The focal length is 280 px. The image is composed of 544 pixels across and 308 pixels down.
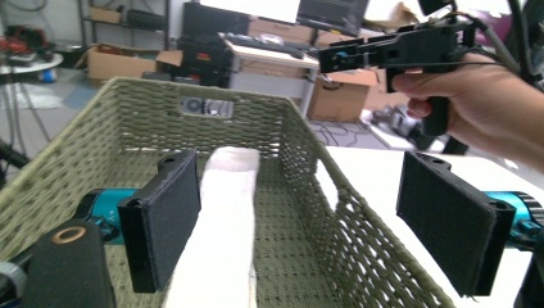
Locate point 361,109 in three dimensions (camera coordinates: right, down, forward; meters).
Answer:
(0.853, -0.409, 2.628)

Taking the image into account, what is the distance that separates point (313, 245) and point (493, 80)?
240mm

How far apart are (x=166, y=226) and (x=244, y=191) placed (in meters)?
0.309

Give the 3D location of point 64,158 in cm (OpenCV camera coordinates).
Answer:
(-18.0, 0.5, 24.0)

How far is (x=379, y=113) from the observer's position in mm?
2714

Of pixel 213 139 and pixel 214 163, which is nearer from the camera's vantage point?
pixel 214 163

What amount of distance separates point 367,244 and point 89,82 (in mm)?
2800

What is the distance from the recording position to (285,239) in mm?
336

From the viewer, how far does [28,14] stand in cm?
245.8

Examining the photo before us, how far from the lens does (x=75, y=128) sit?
260 mm

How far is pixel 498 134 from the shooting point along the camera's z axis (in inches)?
9.33

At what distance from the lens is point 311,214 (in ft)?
1.131

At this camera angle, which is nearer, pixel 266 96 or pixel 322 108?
pixel 266 96

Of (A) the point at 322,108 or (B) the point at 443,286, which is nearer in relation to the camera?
(B) the point at 443,286

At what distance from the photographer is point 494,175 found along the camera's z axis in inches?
25.96

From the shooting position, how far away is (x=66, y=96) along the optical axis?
6.764 ft

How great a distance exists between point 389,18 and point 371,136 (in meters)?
1.236

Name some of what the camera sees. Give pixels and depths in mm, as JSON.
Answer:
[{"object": "cloth roll", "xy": [221, 236], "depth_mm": 310}]
